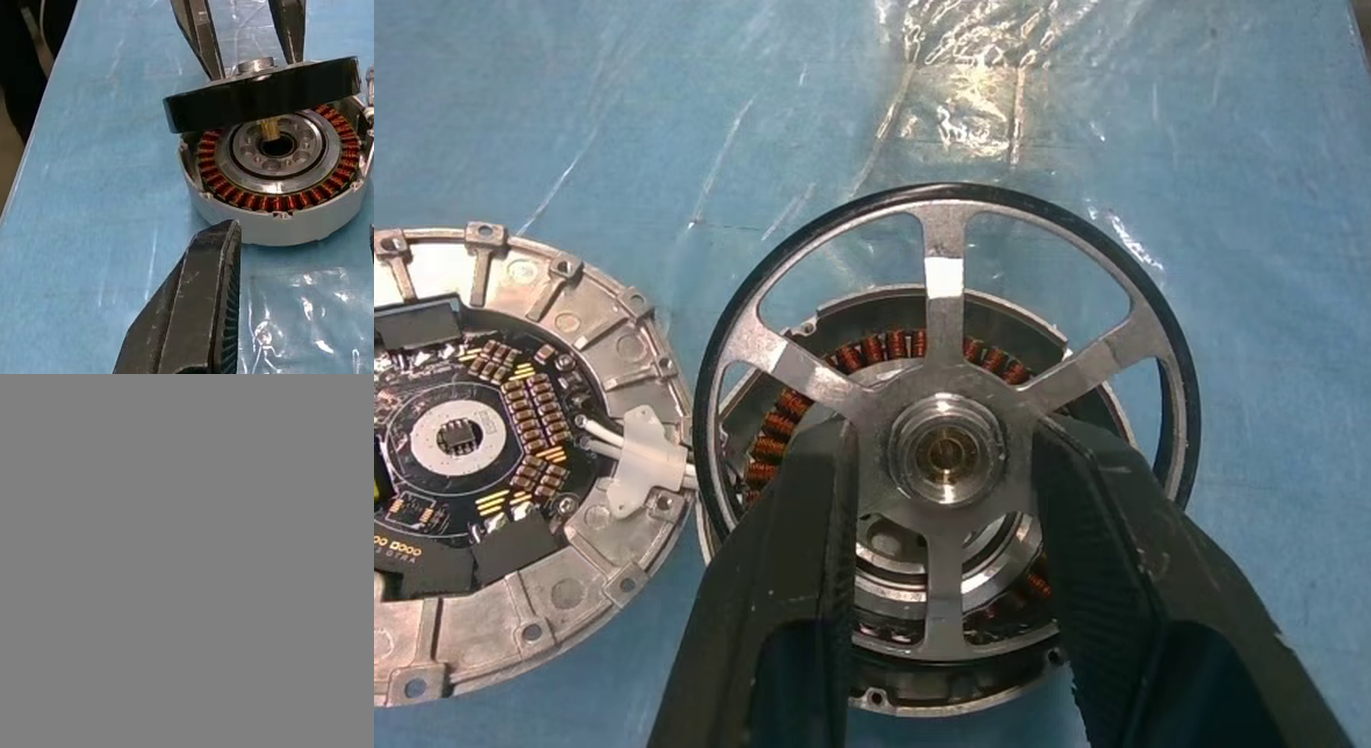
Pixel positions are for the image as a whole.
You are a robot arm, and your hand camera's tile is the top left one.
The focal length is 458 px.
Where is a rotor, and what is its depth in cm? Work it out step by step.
Location: (264, 98)
Endpoints: (166, 115), (357, 74)
Apparent span = √((357 − 166)² + (115 − 74)²) = 195 px
True span ≈ 6.8 cm
Depth = focal length × true span / apparent span = 458 × 6.8 / 195 = 16.0 cm
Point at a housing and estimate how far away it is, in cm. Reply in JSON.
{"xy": [275, 181], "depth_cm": 20.1}
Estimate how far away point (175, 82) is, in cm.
30.6
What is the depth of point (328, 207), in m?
0.193
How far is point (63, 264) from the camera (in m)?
0.227
